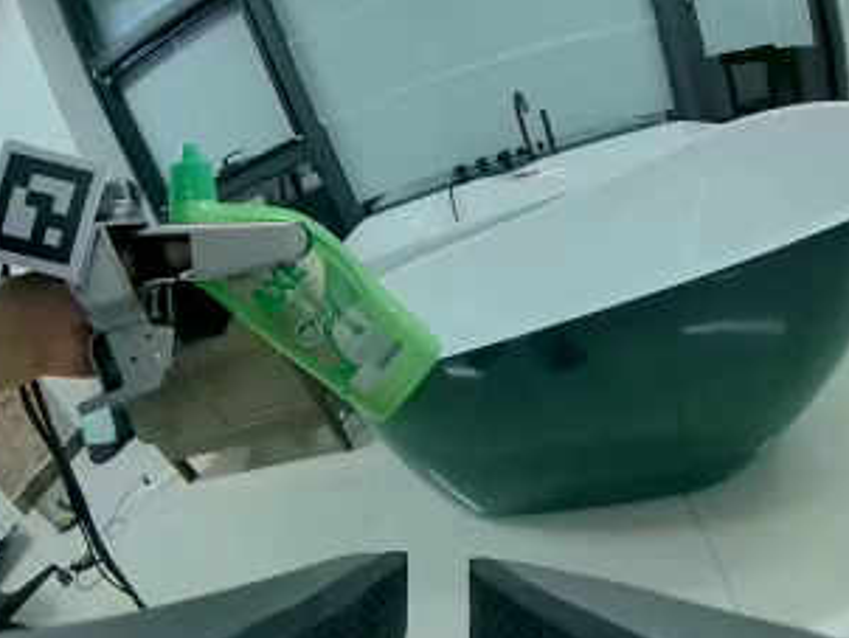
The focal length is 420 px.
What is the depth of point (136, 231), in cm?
20.8
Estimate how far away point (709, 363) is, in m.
0.558
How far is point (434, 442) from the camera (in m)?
0.758
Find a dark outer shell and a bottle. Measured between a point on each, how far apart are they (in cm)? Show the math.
Dark outer shell: pixel (763, 288), depth ≈ 47.7 cm
Bottle: pixel (296, 310), depth ≈ 27.5 cm
Gap in the image plane ≈ 51.8 cm
Depth gap = 47.7 − 27.5 = 20.2 cm
Total distance = √(gap in the image plane² + depth gap²) = √(51.8² + 20.2²) = 55.6 cm
